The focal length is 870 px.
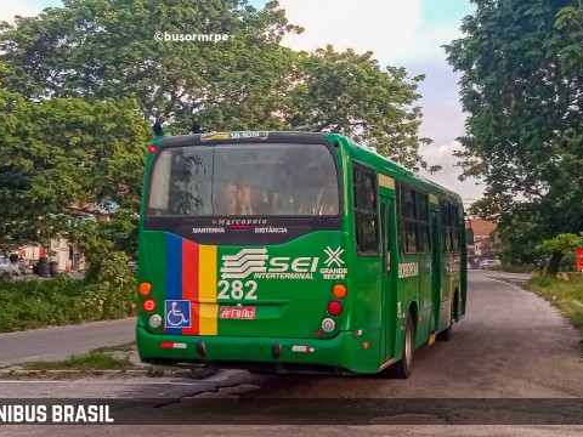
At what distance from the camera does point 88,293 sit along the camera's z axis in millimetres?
26704

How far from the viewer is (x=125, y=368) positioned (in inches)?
543

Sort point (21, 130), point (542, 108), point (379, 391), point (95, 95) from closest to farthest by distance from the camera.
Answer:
point (379, 391)
point (542, 108)
point (21, 130)
point (95, 95)

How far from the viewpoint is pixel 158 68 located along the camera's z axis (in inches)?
1224

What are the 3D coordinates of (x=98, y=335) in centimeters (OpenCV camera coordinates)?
(-474, 289, 2155)

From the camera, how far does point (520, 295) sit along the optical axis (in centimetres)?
3929

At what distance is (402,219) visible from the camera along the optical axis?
12.8 metres

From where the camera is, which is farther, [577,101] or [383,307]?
[577,101]

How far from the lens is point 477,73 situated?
55.1ft

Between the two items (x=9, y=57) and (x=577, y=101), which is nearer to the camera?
(x=577, y=101)

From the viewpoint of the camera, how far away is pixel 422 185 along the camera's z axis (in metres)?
14.8

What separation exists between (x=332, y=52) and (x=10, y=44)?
43.8ft

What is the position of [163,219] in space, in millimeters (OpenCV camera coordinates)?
(-1488, 7, 10152)

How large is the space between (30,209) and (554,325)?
14919 millimetres

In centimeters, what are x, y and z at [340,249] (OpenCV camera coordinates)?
(55, 35, 971)

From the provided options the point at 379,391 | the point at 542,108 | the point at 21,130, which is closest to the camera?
the point at 379,391

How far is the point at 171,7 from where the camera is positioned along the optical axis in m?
31.2

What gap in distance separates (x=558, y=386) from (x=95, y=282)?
18186 millimetres

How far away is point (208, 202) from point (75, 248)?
17.7m

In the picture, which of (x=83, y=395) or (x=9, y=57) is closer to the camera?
(x=83, y=395)

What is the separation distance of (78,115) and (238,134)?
1485 cm

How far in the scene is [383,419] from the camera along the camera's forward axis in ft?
32.0

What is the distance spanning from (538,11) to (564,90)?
193 centimetres
